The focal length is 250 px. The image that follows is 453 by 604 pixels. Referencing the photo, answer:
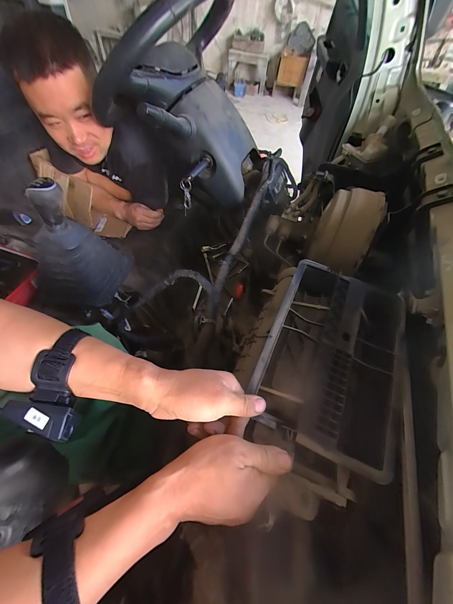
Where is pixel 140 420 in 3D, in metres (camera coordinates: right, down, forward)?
(-0.160, 0.220, 0.471)

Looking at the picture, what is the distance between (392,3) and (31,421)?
997mm

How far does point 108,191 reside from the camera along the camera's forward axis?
2.961ft

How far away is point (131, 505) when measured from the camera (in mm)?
215

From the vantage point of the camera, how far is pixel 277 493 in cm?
28.4

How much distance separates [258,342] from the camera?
1.315ft

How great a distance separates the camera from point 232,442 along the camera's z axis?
252 mm

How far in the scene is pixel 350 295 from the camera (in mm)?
394

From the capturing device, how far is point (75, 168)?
0.851 m

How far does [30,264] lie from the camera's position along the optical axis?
2.168 ft

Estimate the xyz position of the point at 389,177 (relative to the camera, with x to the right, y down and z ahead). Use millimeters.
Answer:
(382, -292, 593)

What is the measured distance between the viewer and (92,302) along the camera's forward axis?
0.527m

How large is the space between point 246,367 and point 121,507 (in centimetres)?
21.5

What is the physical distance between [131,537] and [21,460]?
17.53 inches

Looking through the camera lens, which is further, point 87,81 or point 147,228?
point 147,228

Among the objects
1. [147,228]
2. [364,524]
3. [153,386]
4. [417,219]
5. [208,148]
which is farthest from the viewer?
[147,228]

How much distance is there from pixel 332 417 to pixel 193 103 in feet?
2.046

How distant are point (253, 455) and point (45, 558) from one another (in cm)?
17.8

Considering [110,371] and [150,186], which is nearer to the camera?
[110,371]

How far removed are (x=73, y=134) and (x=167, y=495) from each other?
73.9 centimetres

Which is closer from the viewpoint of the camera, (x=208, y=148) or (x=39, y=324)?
(x=39, y=324)

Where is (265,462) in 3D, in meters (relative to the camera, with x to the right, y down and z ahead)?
(0.039, 0.163, 0.256)

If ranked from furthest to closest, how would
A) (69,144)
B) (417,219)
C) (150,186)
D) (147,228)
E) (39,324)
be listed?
1. (147,228)
2. (150,186)
3. (69,144)
4. (417,219)
5. (39,324)
